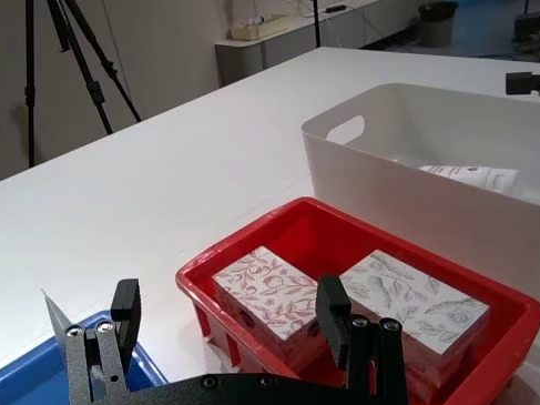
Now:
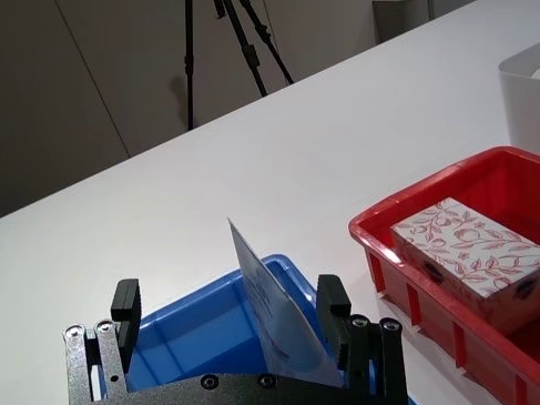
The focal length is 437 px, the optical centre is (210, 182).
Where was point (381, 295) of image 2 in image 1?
[208, 339]
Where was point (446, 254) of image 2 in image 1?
[256, 301]
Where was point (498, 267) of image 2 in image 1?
[295, 311]
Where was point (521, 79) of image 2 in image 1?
[318, 140]
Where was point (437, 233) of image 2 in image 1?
[250, 281]
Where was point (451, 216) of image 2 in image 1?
[262, 264]
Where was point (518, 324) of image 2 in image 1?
[315, 356]
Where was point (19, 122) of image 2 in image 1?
out of view
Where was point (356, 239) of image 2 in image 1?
[182, 289]
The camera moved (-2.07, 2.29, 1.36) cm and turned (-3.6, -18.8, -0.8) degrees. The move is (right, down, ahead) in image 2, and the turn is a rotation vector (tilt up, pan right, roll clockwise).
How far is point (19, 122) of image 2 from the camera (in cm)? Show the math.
In image 1: out of view, so can't triangulate
Estimated depth ≈ 151.8 cm
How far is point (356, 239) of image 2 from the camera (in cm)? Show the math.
In image 1: (182, 289)
Lens distortion: small
Corrected for the turn = (182, 289) rotated by (3.6, 18.8, 0.8) degrees = (326, 264)
Parallax in x = 326 - 356 = -30 px
Pixels from centre = 326 - 210 = 116 px
Depth = (focal length × move right - pixels from centre × move ahead) / parallax = (437 × (-2.07) - 116 × 1.36) / (-30) = (-904.59 - 157.76) / (-30) = -1062.35 / (-30) = 35.4 cm
